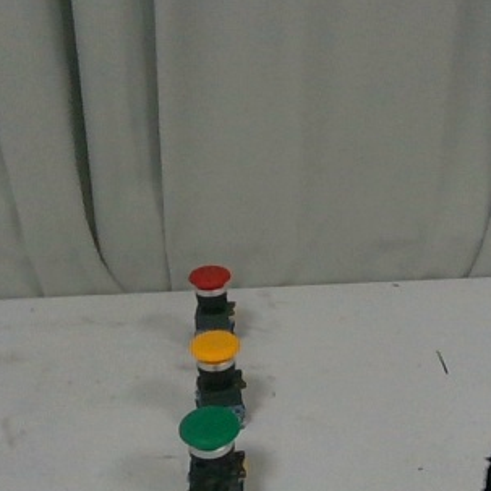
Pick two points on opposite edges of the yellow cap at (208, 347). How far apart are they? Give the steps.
Actual span ≈ 3.6 cm
Endpoints: (190, 347), (239, 347)
Span in pixels = 239 − 190 = 49 px
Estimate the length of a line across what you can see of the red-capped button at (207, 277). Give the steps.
Actual span ≈ 3.7 cm
Endpoints: (190, 277), (230, 277)
Span in pixels = 230 − 190 = 40 px
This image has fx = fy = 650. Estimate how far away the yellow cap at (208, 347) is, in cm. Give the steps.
Depth = focal length × actual span ÷ span in pixels = 650 × 3.6 ÷ 49 = 47.8 cm
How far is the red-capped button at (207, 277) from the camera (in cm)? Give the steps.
Depth = focal length × actual span ÷ span in pixels = 650 × 3.7 ÷ 40 = 60.1 cm
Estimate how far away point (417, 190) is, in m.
0.648
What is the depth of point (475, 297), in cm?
68.7
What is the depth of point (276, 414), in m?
0.530
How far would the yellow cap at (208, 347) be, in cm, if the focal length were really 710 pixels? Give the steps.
Depth = focal length × actual span ÷ span in pixels = 710 × 3.6 ÷ 49 = 52.2 cm
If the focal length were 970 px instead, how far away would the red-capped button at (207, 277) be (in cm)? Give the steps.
Depth = focal length × actual span ÷ span in pixels = 970 × 3.7 ÷ 40 = 89.7 cm
